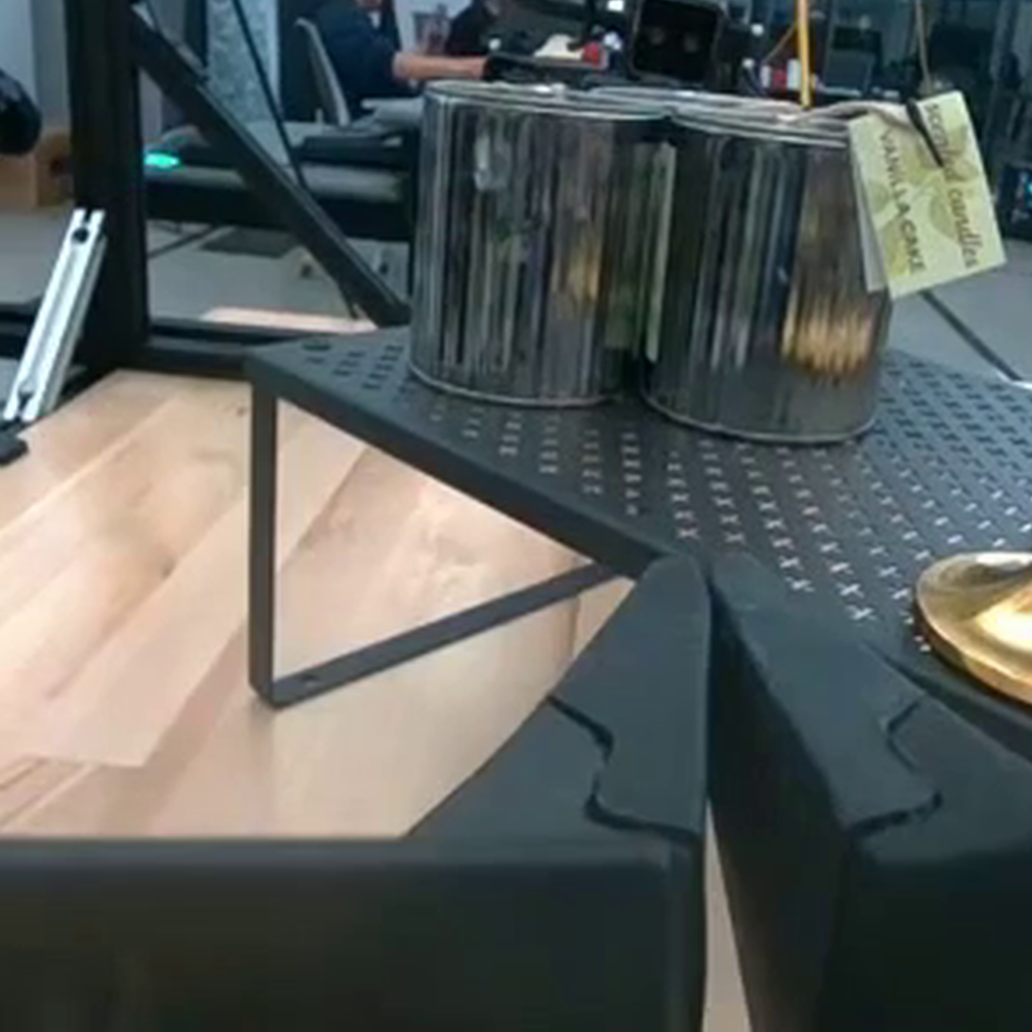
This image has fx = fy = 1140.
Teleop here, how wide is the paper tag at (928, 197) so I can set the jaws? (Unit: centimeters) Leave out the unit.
3.4
